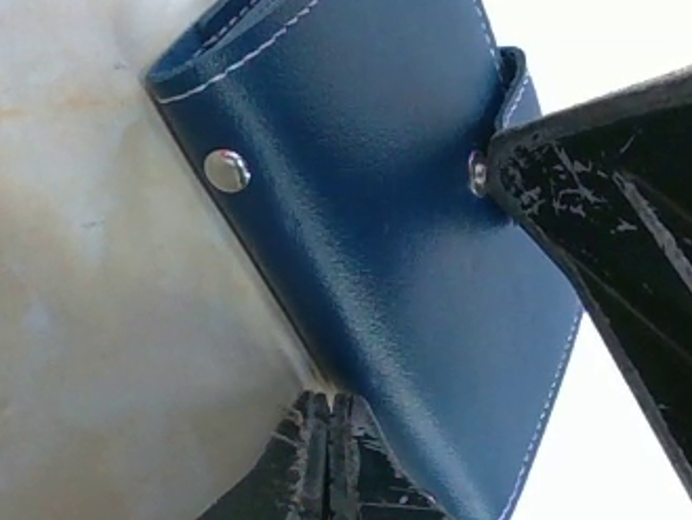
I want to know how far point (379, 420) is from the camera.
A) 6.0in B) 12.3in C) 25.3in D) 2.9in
A
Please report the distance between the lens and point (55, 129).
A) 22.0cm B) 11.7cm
B
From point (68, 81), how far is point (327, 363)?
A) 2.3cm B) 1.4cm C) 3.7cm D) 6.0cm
D
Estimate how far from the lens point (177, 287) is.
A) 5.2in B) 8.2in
A
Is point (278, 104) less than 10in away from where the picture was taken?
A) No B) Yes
B
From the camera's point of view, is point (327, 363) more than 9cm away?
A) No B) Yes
B
